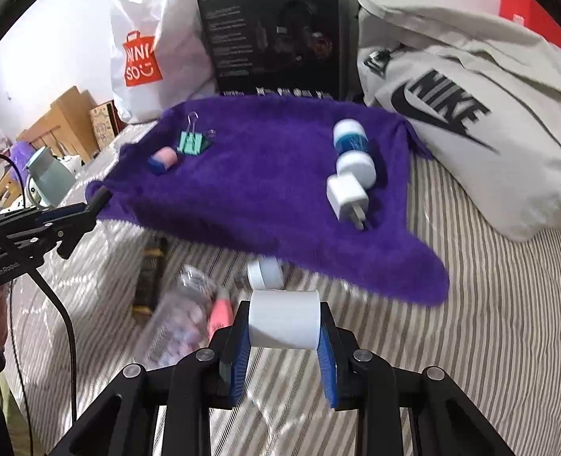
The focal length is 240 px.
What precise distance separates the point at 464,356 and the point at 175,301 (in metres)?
0.215

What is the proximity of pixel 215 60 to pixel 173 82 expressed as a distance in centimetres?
7.7

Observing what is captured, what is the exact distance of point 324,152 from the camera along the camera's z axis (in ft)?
0.848

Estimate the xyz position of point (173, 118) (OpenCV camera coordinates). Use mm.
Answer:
(-163, -171, 323)

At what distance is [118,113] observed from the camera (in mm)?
394

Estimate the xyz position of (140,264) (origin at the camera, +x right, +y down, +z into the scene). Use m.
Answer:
(-0.136, 0.033, 0.208)

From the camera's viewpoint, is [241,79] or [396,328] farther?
[241,79]

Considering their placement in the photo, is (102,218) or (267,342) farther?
(102,218)

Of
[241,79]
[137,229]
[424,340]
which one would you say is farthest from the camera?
[241,79]

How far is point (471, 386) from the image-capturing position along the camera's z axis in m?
0.108

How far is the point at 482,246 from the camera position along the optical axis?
0.571ft

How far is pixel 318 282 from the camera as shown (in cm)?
17.7

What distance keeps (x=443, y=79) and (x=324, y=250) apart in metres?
0.215

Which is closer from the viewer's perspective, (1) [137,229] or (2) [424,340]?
(2) [424,340]

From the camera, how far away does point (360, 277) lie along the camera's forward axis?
159 mm

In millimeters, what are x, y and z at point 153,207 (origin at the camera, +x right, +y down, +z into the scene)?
(-114, -20, 199)

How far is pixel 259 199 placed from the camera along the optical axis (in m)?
0.229

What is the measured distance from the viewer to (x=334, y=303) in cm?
16.6

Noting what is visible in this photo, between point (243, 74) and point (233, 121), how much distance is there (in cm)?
10.3

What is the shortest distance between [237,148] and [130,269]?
184 mm

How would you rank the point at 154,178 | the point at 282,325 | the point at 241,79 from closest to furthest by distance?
the point at 282,325 → the point at 154,178 → the point at 241,79

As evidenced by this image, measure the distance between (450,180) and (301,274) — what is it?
0.673 feet

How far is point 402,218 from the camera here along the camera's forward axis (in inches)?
6.33
